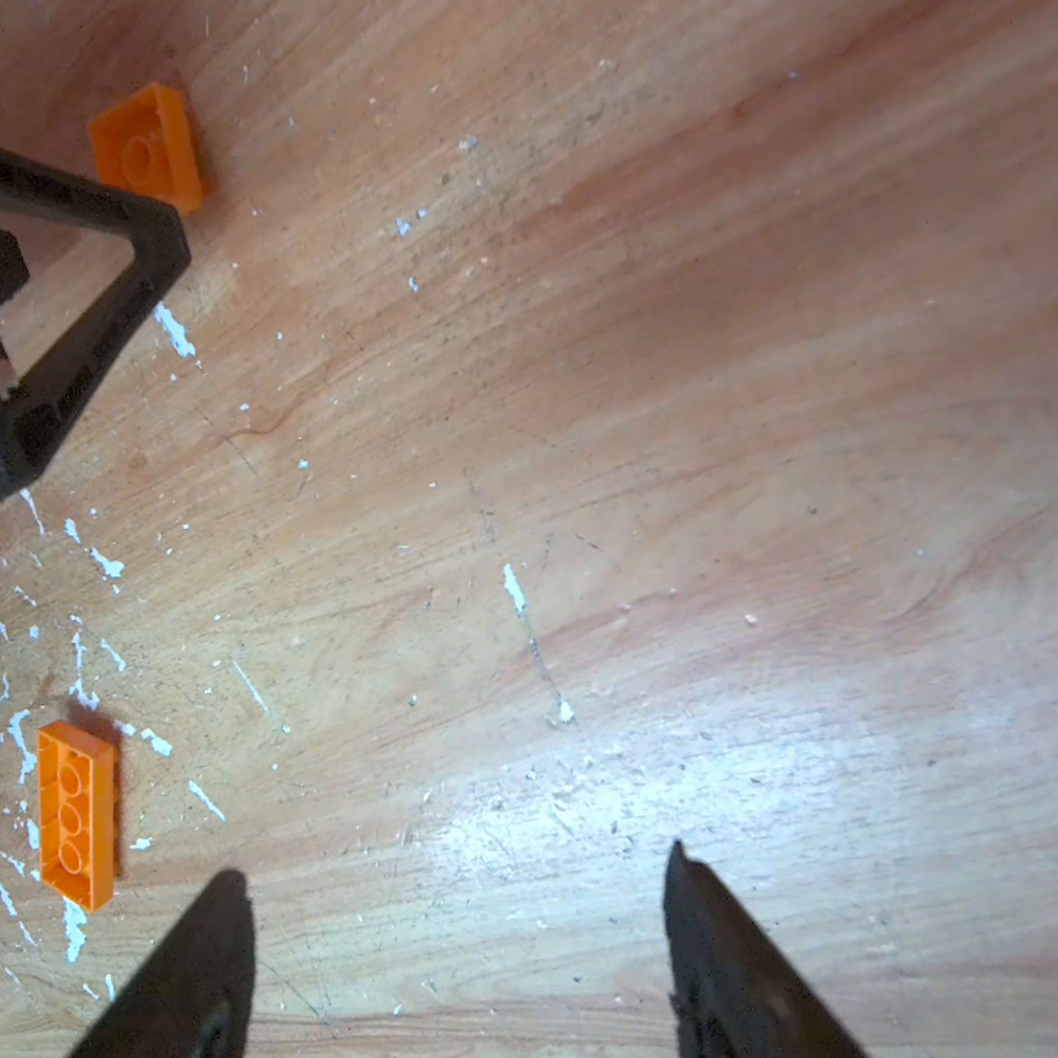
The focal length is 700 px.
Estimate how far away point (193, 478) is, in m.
0.236
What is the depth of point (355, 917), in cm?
23.3
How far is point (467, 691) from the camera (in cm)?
20.2
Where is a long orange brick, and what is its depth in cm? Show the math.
Location: (74, 813)
Edges: (78, 727), (78, 905)
Size in pixels = 905 − 727 = 178 px
Physical size ≈ 6.9 cm
Distance from the camera = focal length × physical size / size in pixels = 700 × 6.9 / 178 = 27.1 cm
